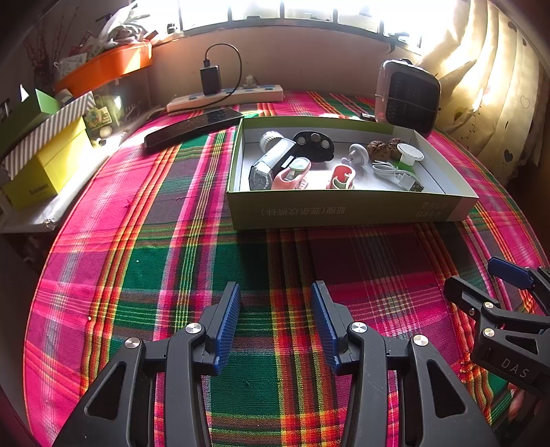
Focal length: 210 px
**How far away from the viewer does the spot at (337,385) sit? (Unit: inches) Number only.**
3.5

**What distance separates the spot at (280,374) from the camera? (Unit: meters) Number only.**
0.096

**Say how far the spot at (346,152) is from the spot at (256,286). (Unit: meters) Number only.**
0.195

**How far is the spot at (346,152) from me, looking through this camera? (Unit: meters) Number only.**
0.233

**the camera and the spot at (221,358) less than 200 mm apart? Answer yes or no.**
Yes

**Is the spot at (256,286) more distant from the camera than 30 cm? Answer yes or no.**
No

